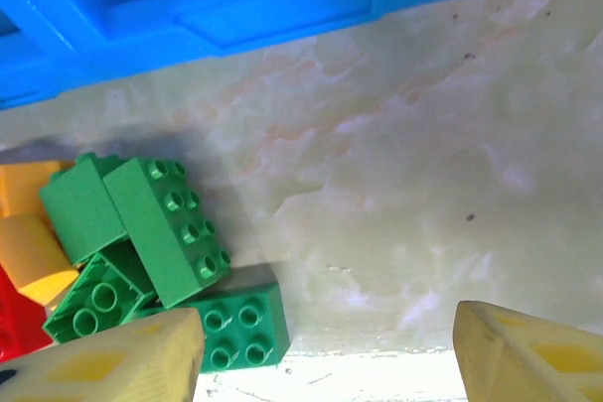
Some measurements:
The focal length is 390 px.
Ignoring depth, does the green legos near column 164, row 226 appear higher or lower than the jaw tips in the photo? higher
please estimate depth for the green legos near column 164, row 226 6.4 inches
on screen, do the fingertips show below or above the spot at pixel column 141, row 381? above
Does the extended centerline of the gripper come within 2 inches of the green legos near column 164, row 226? no
